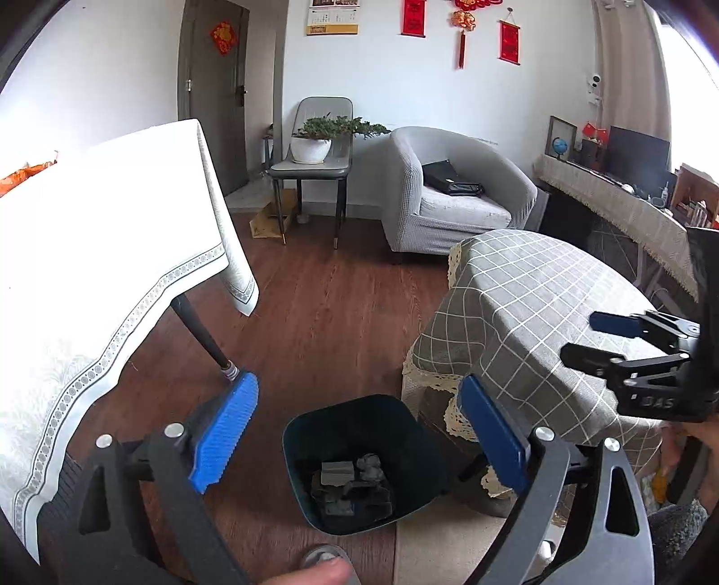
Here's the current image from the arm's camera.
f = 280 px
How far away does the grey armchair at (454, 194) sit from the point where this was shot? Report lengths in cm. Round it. The depth is 124 cm.
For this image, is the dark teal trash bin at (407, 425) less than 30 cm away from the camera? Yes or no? no
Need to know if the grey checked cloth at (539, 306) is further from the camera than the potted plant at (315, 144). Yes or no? no
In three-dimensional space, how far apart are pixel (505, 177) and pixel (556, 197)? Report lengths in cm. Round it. ~50 cm
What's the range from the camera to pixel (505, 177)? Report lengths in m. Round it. Looks like 1.17 m.
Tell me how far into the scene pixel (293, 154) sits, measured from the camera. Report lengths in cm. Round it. It's 134 cm away.
